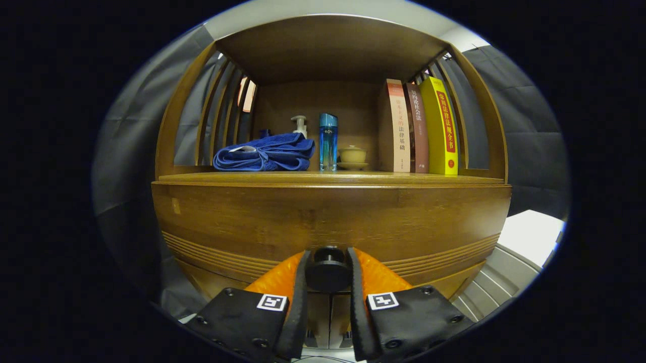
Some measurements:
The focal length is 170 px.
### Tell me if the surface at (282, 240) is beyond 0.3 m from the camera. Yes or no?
No

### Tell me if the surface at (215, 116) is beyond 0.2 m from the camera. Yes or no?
Yes

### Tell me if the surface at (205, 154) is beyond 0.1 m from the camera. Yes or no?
Yes

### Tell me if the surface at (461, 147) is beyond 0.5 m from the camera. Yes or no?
No

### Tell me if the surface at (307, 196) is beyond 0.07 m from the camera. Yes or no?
Yes

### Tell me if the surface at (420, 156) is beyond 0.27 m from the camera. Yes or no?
Yes

